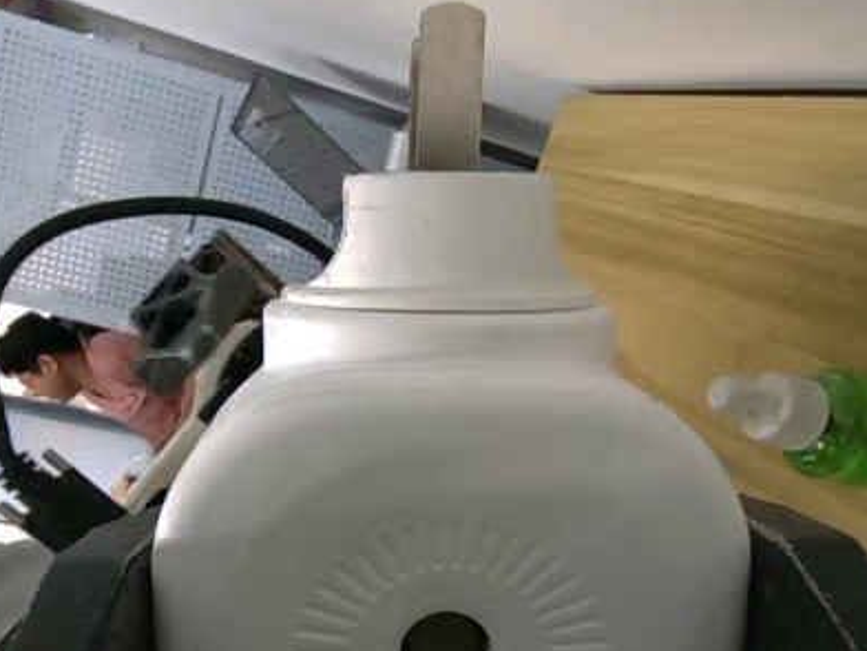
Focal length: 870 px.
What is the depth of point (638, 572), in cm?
7.7
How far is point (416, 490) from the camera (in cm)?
7.6
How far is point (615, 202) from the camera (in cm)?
54.9
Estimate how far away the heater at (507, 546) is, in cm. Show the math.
Real size ≈ 5.5 cm
Edge pixels: (153, 546), (746, 546)
Size in pixels = 746 - 153 = 593 px
Depth = focal length * real size / size in pixels = 870 * 5.5 / 593 = 8.1 cm
